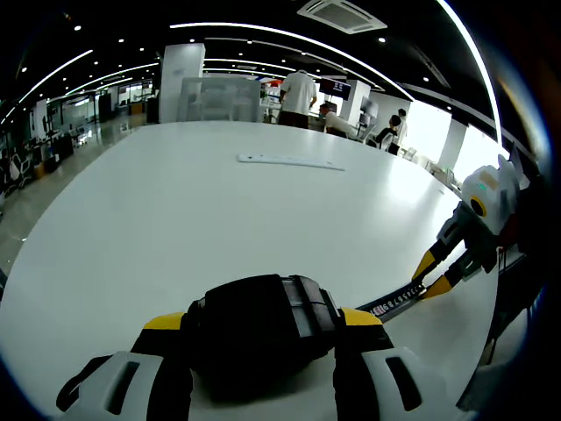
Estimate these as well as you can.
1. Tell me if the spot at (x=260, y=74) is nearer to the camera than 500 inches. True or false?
True
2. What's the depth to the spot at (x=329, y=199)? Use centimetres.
Approx. 31.1 centimetres
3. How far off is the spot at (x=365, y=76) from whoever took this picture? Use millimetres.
Approx. 4003 millimetres
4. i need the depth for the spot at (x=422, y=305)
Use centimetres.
Approx. 15.9 centimetres
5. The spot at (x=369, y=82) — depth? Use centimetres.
Approx. 416.5 centimetres
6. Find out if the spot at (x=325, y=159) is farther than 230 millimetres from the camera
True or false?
True
